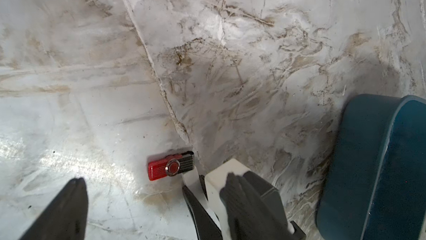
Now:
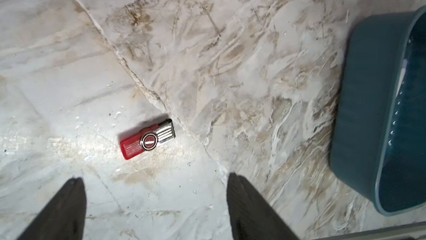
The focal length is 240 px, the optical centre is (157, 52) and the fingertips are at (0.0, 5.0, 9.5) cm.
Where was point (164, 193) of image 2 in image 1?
[173, 219]
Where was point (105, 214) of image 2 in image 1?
[120, 230]
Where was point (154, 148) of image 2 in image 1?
[173, 175]
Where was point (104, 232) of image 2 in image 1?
out of view
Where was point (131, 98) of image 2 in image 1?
[163, 126]
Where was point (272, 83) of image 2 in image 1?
[278, 136]
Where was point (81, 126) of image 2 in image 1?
[119, 142]
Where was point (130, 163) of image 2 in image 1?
[151, 185]
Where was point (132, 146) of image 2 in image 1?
[156, 169]
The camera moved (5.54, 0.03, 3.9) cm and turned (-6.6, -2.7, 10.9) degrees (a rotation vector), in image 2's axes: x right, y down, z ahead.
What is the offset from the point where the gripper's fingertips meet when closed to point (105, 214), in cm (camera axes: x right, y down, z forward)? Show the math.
Match in image 1: (120, 230)
Lens distortion: small
Without the rotation = (120, 230) rotated by (6.6, 2.7, -10.9) degrees = (163, 192)
Shift in x = 163 - 105 = 58 px
Pixels from centre = 163 - 157 = 6 px
Depth = (focal length * move right - pixels from centre * move ahead) / shift = (240 * 5.54 - 6 * 3.9) / 58 = (1329.6 - 23.4) / 58 = 1306.2 / 58 = 22.5 cm
Right of the camera ≈ -4.9 cm
Down from the camera ≈ 14.2 cm
From the fingertips = (right, down, depth) - fingertips = (-4.9, 14.2, 22.5) - (0.0, 5.0, 9.5) = (-4.9, 9.2, 13.0) cm
Would the fingertips close on that exact spot? no
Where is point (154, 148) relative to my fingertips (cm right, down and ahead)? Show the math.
Match in image 1: (173, 175)
Lens distortion: small
Without the rotation = (173, 175) rotated by (6.6, 2.7, -10.9) degrees = (203, 137)
Shift in x = 203 - 154 = 49 px
Pixels from centre = 203 - 157 = 46 px
Depth = (focal length * move right - pixels from centre * move ahead) / shift = (240 * 5.54 - 46 * 3.9) / 49 = (1329.6 - 179.4) / 49 = 1150.2 / 49 = 23.5 cm
Right of the camera ≈ -0.3 cm
Down from the camera ≈ 8.8 cm
From the fingertips = (right, down, depth) - fingertips = (-0.3, 8.8, 23.5) - (0.0, 5.0, 9.5) = (-0.3, 3.8, 14.0) cm
Would the fingertips close on that exact spot? no
